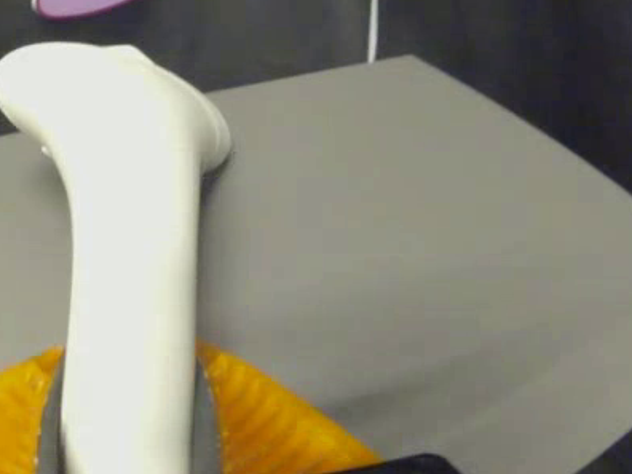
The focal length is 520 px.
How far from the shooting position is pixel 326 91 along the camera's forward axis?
1.049 feet

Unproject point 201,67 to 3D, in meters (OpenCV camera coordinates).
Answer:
(-0.139, -0.246, 0.610)

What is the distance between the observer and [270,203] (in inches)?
8.95

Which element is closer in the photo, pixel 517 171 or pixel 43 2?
pixel 517 171

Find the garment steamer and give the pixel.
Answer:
(126, 283)

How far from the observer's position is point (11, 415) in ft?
0.311

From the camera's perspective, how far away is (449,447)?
0.143m

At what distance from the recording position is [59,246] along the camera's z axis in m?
0.198

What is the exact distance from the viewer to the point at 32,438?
0.293ft

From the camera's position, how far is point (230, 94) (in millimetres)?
310

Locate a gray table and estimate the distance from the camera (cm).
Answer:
(452, 267), 20.3 cm

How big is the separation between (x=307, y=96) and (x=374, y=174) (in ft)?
0.319

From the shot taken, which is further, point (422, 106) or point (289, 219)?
point (422, 106)

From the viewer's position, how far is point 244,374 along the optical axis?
5.19 inches

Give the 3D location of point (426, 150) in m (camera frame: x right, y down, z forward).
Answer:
(0.061, -0.049, 0.269)

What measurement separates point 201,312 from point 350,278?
0.057 m

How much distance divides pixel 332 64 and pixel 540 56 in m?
0.304

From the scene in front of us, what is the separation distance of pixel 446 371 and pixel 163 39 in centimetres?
56.3

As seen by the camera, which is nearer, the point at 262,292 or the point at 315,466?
the point at 315,466
